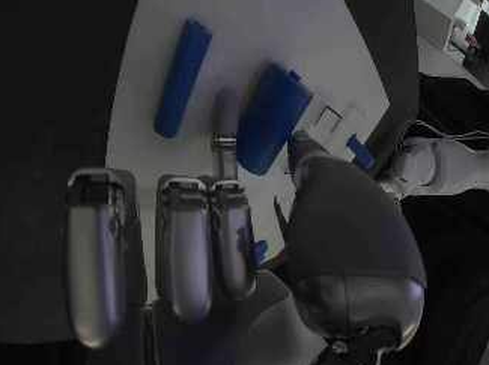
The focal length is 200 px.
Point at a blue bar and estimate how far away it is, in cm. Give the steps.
Position in the image: (181, 78)
Edges: (163, 135), (200, 24)
Apparent size = √((200 - 163)² + (135 - 24)²) = 117 px
Real size ≈ 5.1 cm
Depth = focal length × real size / apparent size = 200 × 5.1 / 117 = 8.7 cm
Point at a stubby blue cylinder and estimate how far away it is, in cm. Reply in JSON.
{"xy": [271, 116], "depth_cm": 12.7}
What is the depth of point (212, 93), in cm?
12.2
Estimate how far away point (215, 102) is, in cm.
12.7
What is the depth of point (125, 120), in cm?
10.0
